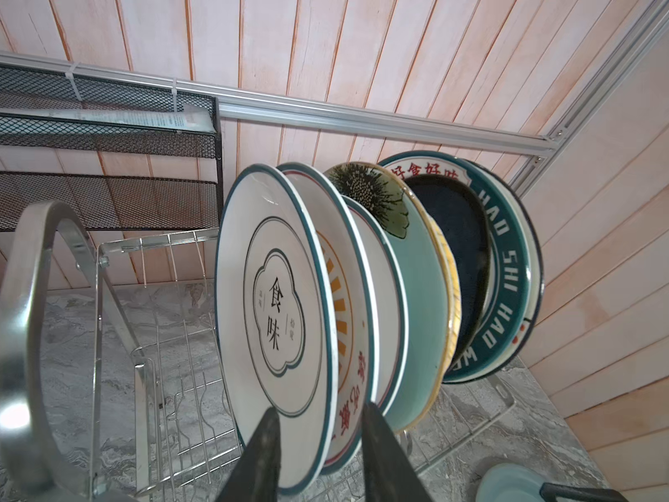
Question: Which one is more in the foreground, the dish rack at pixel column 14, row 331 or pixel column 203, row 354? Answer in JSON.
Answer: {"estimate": "dish rack at pixel column 14, row 331"}

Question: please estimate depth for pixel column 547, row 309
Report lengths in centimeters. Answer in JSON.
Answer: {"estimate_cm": 73.7}

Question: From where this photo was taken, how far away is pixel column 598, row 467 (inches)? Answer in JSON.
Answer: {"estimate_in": 25.5}

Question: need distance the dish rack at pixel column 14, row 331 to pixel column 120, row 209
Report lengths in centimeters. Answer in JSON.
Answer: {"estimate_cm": 46.3}

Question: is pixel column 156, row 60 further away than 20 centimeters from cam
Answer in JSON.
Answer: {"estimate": true}

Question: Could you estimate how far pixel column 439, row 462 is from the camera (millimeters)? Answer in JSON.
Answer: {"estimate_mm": 508}

